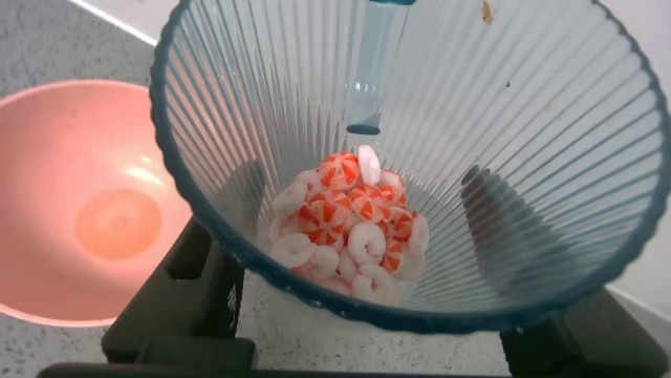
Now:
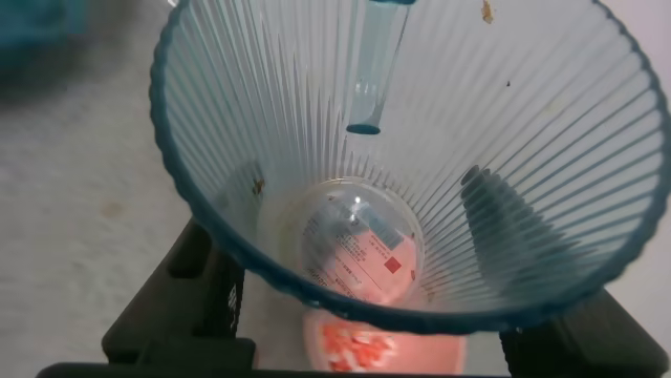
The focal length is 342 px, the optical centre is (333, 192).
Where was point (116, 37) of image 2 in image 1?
out of view
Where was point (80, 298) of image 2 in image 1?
out of view
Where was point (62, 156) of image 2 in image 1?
out of view
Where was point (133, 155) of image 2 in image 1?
out of view
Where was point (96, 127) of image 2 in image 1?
out of view
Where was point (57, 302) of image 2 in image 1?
out of view
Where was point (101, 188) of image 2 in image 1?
out of view
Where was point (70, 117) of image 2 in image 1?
out of view
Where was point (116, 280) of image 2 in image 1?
out of view
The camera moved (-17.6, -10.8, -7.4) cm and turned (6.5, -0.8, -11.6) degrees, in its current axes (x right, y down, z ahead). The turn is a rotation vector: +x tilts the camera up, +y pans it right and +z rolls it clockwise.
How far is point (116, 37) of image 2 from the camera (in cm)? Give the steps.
Same point in image 1: out of view, so can't triangulate
Depth ≈ 30.8 cm
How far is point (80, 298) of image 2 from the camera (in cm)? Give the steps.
Same point in image 1: out of view, so can't triangulate
Depth ≈ 22.8 cm
